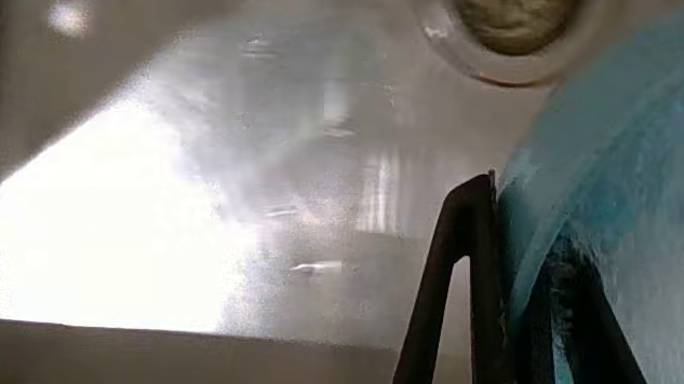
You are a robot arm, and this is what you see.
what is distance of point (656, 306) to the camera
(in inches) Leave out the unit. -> 6.0
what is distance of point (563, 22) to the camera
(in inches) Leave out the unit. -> 14.3
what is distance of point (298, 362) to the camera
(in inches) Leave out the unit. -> 14.7
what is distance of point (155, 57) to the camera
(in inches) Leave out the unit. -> 13.0
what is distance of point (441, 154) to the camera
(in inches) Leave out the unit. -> 14.4
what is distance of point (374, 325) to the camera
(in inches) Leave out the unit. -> 14.9
